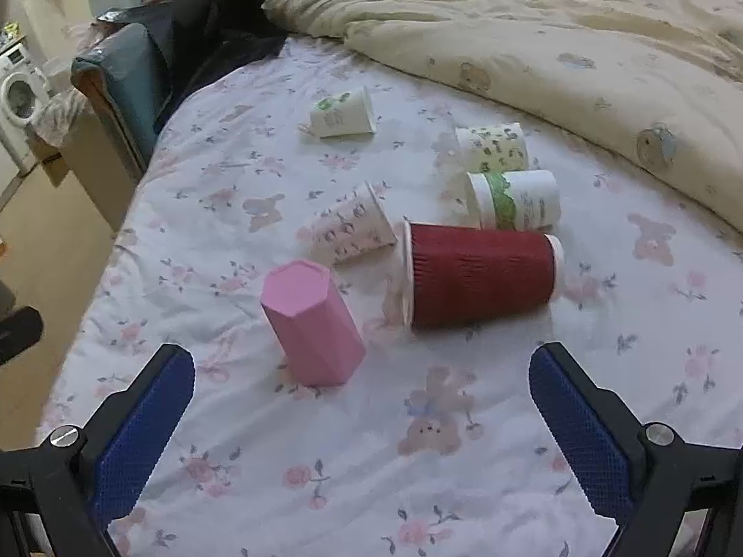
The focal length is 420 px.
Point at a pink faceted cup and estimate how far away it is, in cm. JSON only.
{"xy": [310, 330], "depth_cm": 27.6}
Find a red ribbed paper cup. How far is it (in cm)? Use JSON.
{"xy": [481, 278], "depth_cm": 30.1}
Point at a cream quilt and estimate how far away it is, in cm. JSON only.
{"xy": [617, 50], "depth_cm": 49.7}
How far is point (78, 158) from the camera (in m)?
0.880
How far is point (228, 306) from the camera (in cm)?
39.5
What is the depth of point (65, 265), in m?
1.325
